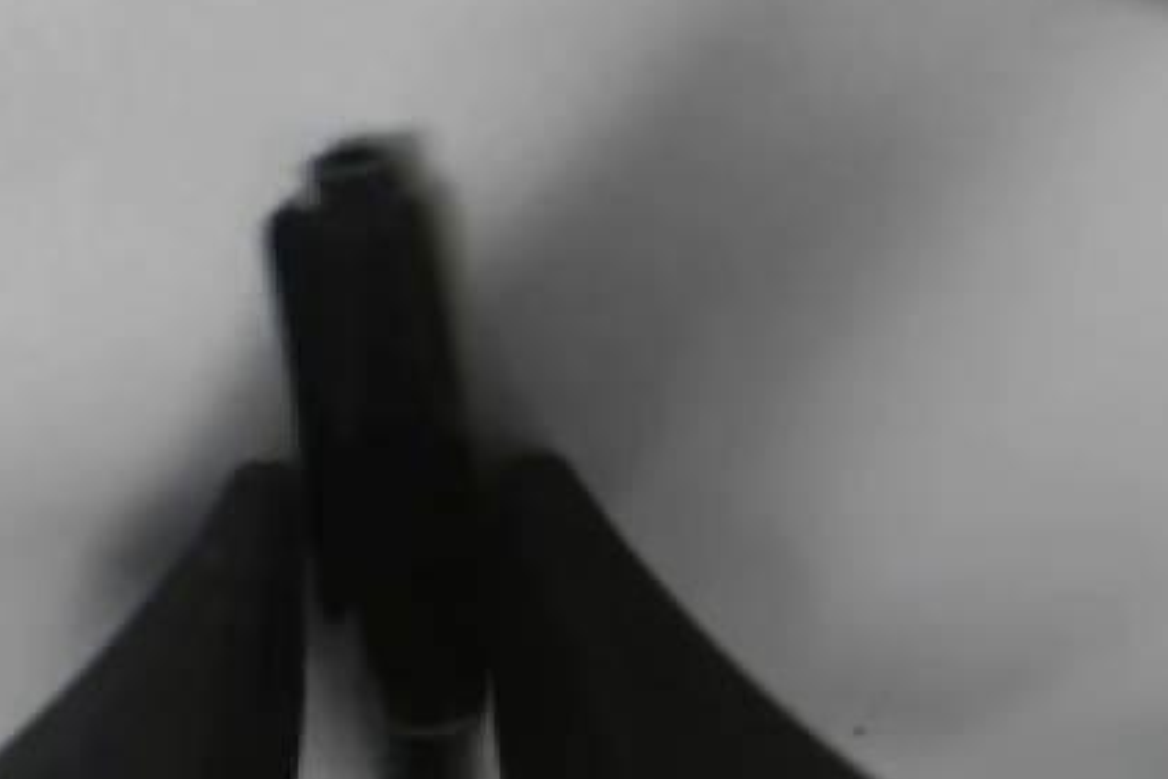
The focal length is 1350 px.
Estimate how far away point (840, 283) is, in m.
0.109
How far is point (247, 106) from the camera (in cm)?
10.3
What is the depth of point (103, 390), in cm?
11.4
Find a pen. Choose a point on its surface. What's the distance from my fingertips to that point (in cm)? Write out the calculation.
Where the fingertips would meet: at (403, 569), depth ≈ 12.1 cm
Pen: at (368, 338), depth ≈ 10.8 cm
Forward = object depth − fingertip depth = 10.8 − 12.1 = -1.3 cm
Right of the fingertips ≈ -0.3 cm
Down from the fingertips ≈ -2.1 cm
Total distance = √(forward² + right² + down²) = √((-1.3)² + (-0.3)² + (-2.1)²) = 2.5 cm
